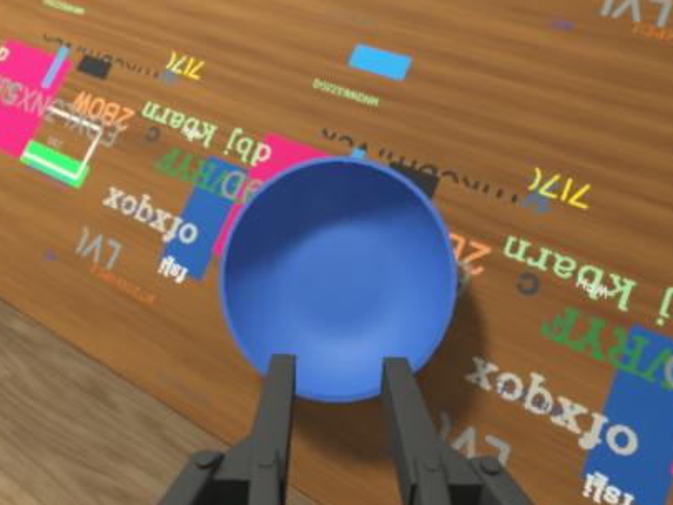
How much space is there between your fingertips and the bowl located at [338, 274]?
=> Around 9.3 cm
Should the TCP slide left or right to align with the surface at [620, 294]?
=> Right
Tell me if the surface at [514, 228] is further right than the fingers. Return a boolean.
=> True
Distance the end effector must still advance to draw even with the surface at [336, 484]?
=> Around 4.1 cm
